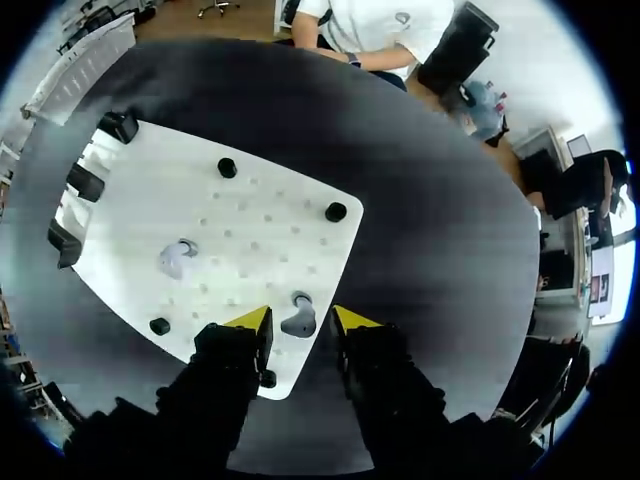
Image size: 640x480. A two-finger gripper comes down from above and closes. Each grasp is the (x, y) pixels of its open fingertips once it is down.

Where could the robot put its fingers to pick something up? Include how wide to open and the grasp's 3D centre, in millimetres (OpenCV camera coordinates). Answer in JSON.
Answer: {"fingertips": [[173, 234], [194, 289]], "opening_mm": 39, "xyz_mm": [-80, 18, 118]}

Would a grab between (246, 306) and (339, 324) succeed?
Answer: Yes

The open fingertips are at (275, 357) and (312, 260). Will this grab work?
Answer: Yes

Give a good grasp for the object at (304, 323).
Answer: [[262, 326], [326, 296]]

